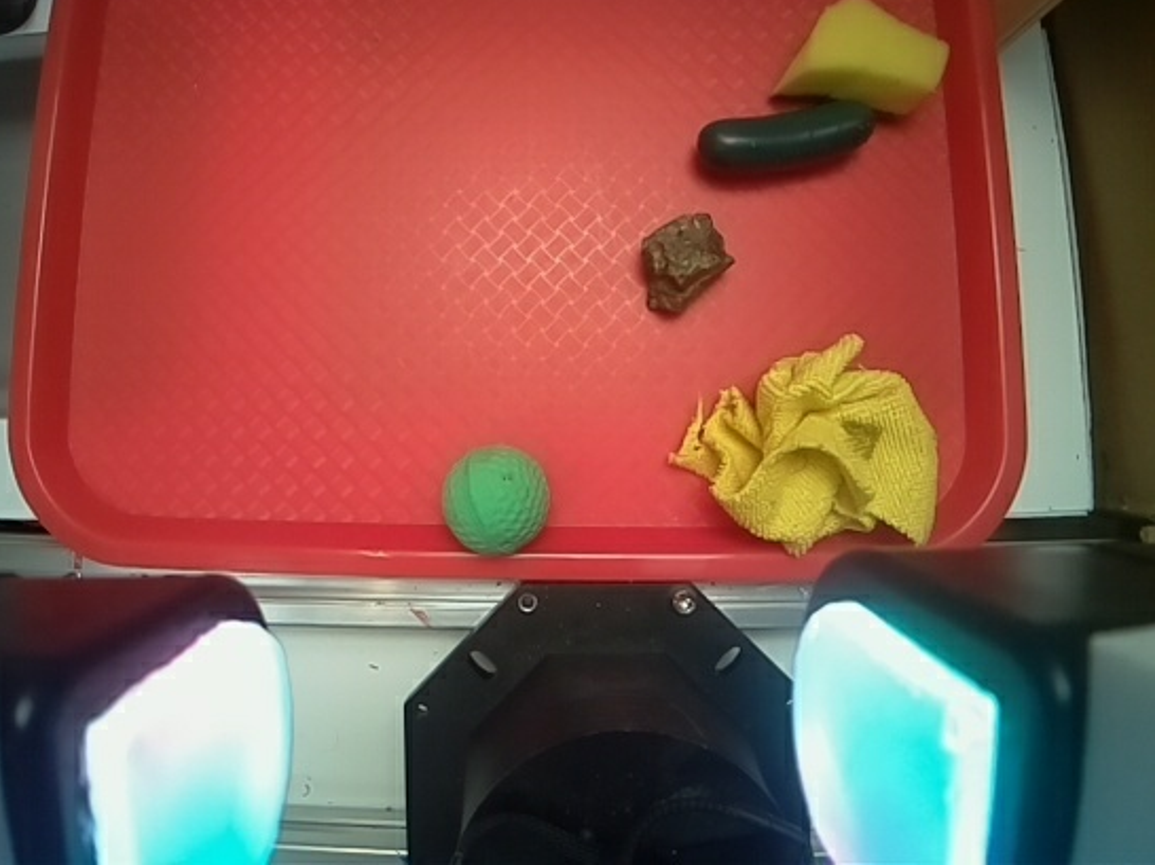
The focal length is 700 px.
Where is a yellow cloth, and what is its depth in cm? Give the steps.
Pixel: (817, 449)
Edges: (731, 516), (923, 413)
Size in pixels = sqrt((923 - 731)^2 + (516 - 413)^2) = 218 px
True size: about 8.4 cm
Distance from the camera = focal length * true size / size in pixels = 700 * 8.4 / 218 = 27.0 cm
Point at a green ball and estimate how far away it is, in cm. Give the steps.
Pixel: (498, 498)
Edges: (496, 447), (496, 555)
Size in pixels = 555 - 447 = 108 px
True size: about 4.0 cm
Distance from the camera = focal length * true size / size in pixels = 700 * 4.0 / 108 = 25.9 cm
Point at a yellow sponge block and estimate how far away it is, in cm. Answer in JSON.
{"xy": [862, 53], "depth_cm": 26.6}
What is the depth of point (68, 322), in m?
0.30
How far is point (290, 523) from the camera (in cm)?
29.2
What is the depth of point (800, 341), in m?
0.29
